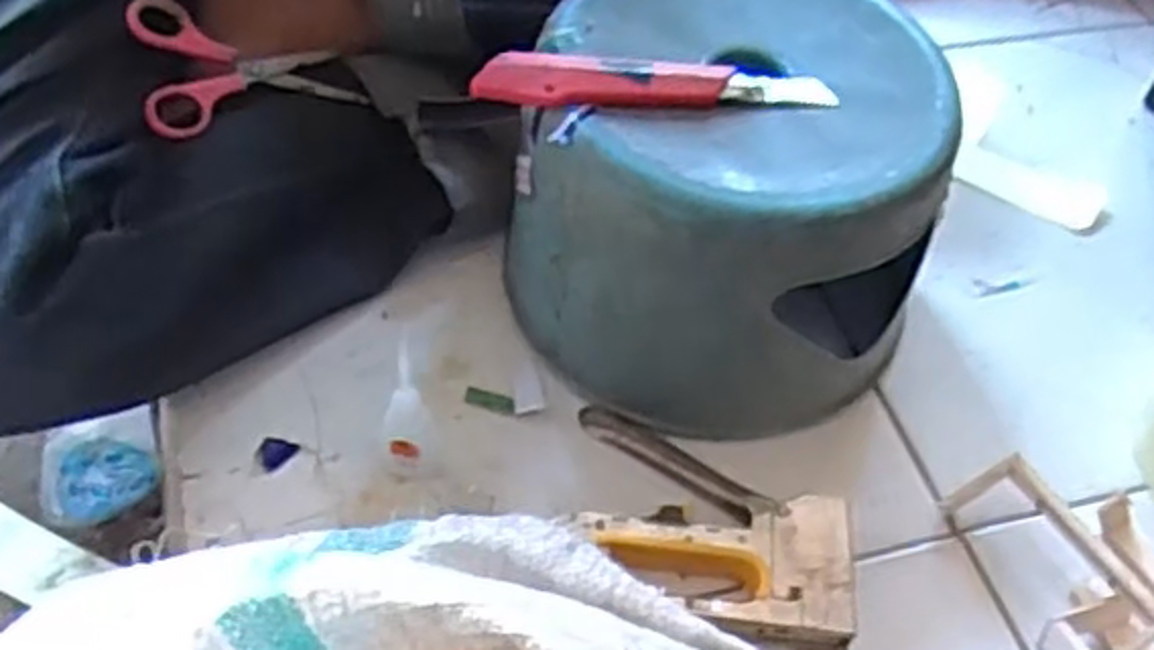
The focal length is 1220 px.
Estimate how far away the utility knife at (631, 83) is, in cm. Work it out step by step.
Opposite edges: (471, 79), (822, 81)
True size parallel to the image plane ≈ 17.9 cm
Size in the image = √((822 - 471)² + (81 - 79)²) = 351 px
Distance from the camera = focal length × true size / size in the image = 1220 × 17.9 / 351 = 62.2 cm
